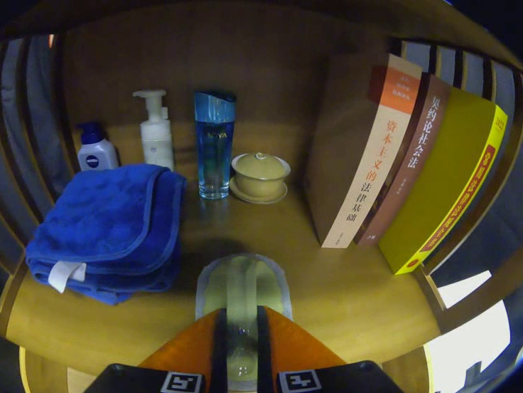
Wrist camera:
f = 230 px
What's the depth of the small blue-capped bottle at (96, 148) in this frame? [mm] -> Approximately 286 millimeters.
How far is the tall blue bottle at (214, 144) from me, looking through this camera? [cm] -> Approximately 28.8 centimeters.
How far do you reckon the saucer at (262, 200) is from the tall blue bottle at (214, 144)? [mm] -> Approximately 116 millimeters.
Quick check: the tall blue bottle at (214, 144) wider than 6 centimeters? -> No.
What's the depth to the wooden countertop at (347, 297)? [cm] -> Approximately 23.3 centimeters.
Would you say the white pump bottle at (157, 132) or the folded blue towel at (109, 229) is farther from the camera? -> The white pump bottle.
